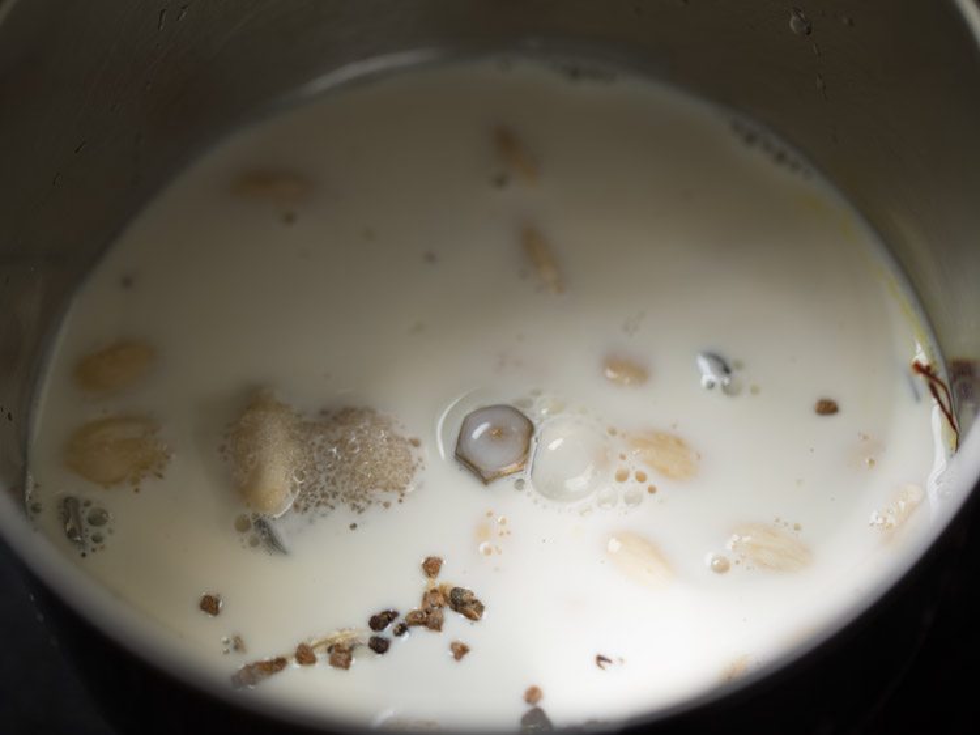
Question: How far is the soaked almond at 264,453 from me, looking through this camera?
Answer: 13.4 inches.

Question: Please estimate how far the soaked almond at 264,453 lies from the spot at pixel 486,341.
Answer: 1.6 inches.

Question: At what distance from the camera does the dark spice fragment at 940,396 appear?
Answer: 13.8 inches.

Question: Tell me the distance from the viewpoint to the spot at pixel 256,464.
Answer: 13.4 inches.

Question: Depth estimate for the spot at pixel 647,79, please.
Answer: 15.7 inches.

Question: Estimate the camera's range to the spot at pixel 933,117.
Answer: 13.6 inches.

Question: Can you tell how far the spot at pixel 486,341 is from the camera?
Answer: 14.0 inches.

